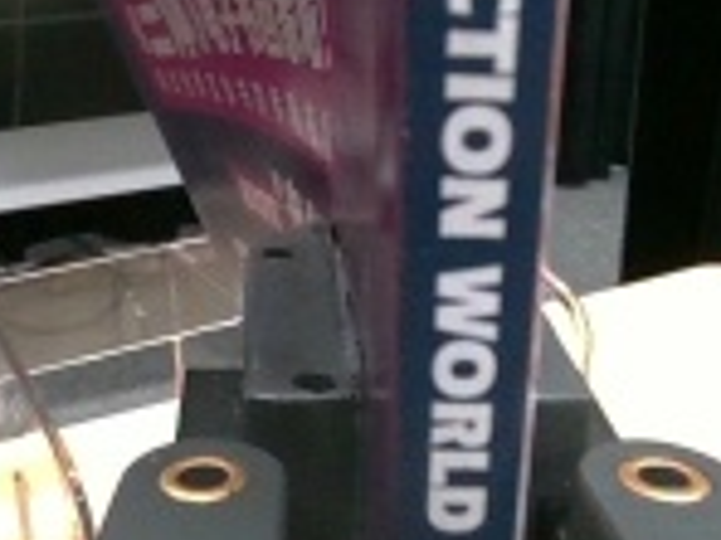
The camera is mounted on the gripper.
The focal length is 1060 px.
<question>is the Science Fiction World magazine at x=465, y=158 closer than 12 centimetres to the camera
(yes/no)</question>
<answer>Yes</answer>
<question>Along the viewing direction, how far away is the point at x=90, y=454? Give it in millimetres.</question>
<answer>483 millimetres or so.</answer>
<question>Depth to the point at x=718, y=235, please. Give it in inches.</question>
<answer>Around 63.1 inches.</answer>
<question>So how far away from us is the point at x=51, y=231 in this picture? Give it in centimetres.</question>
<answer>217.6 centimetres or so.</answer>
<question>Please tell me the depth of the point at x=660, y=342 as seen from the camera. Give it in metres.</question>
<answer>The point at x=660, y=342 sits about 0.609 metres away.</answer>
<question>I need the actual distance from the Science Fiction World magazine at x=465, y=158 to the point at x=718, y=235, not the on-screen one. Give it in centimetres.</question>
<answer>Approximately 162.8 centimetres.</answer>
